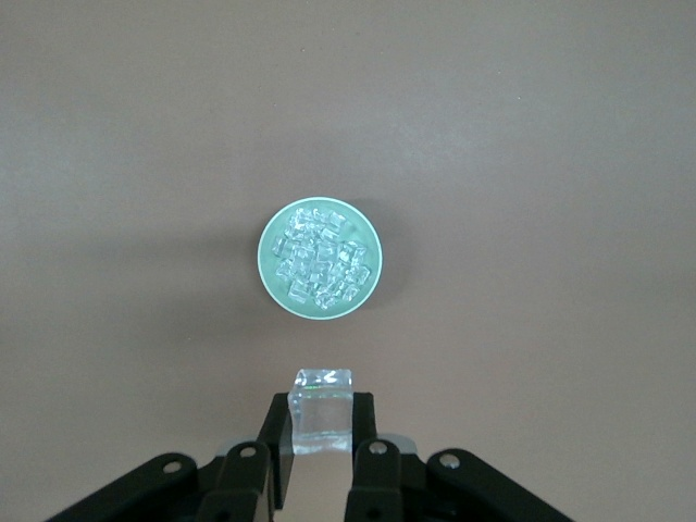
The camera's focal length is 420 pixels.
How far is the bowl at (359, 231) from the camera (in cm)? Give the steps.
Real span ≈ 13.5 cm
Opposite edges: (258, 258), (382, 258)
Span in pixels = 382 − 258 = 124 px
Distance from the camera = focal length × real span ÷ span in pixels = 420 × 13.5 ÷ 124 = 45.7 cm
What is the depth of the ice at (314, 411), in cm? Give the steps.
Real span ≈ 2.1 cm
Opposite edges: (290, 411), (351, 411)
Span in pixels = 351 − 290 = 61 px
Distance from the camera = focal length × real span ÷ span in pixels = 420 × 2.1 ÷ 61 = 14.5 cm
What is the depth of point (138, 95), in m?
0.47
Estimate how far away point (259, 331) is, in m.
0.52
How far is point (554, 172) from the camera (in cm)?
48.6
